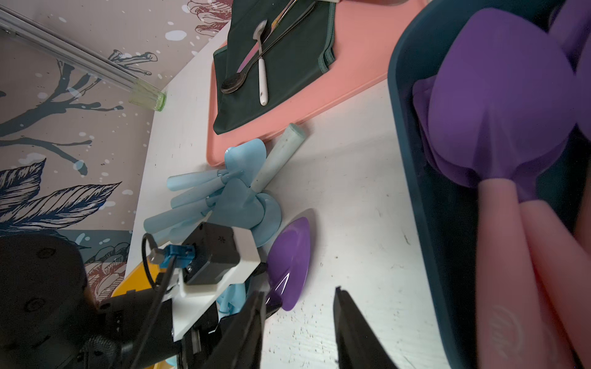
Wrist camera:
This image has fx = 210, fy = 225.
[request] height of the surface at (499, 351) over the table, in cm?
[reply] Around 5.9 centimeters.
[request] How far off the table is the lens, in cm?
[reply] Around 20.9 centimeters.
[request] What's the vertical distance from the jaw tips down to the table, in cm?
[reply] Around 12.5 centimeters.
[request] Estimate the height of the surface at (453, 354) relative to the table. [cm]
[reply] Around 6.6 centimeters.
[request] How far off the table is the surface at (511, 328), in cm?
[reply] Around 5.7 centimeters.
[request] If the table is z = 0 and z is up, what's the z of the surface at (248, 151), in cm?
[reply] Around 2.5 centimeters.
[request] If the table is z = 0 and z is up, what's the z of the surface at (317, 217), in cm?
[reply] Around 0.0 centimeters.
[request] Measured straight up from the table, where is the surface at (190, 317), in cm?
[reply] Around 11.5 centimeters.
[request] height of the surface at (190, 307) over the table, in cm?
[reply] Around 11.8 centimeters.
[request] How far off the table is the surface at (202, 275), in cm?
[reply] Around 12.8 centimeters.
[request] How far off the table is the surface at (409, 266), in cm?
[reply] Around 0.0 centimeters.
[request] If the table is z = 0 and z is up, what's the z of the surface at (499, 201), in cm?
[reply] Around 4.3 centimeters.
